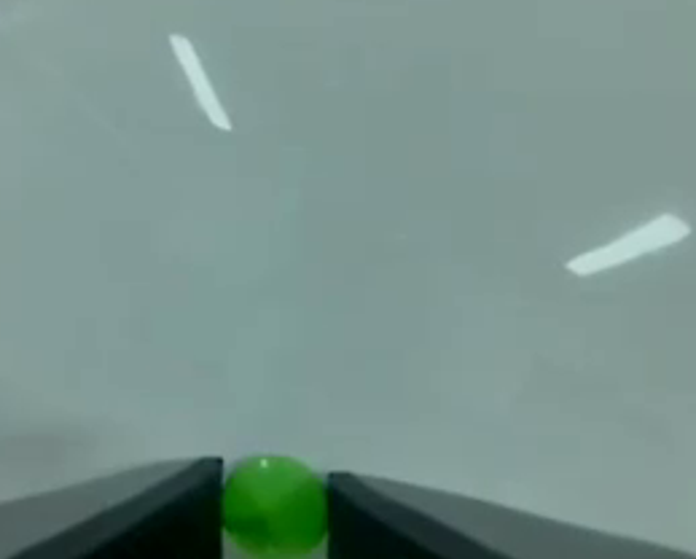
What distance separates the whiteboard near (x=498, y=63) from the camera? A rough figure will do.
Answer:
6 inches, roughly.
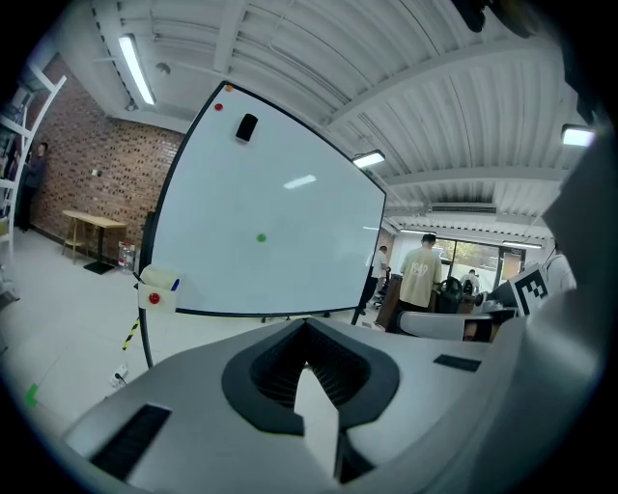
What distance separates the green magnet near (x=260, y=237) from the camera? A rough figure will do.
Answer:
22 inches, roughly.
